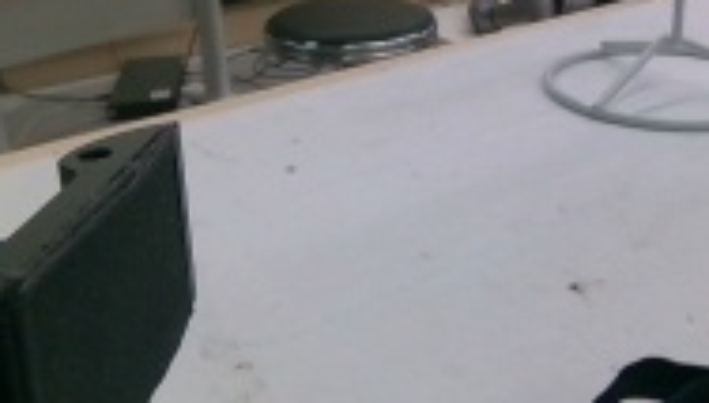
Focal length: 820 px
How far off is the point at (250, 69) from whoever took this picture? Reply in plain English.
The point at (250, 69) sits about 259.5 centimetres away.
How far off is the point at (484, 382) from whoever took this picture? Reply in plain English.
The point at (484, 382) sits about 24.5 centimetres away.
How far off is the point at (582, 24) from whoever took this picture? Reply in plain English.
The point at (582, 24) sits about 58.3 centimetres away.
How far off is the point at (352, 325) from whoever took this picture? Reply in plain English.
The point at (352, 325) sits about 27.5 centimetres away.
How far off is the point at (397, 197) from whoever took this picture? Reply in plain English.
The point at (397, 197) sits about 35.6 centimetres away.
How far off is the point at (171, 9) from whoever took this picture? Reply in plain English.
The point at (171, 9) sits about 205.7 centimetres away.
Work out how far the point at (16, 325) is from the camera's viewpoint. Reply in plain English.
Approximately 6.7 centimetres.
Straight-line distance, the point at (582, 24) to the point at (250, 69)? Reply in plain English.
The distance is about 209.1 centimetres.
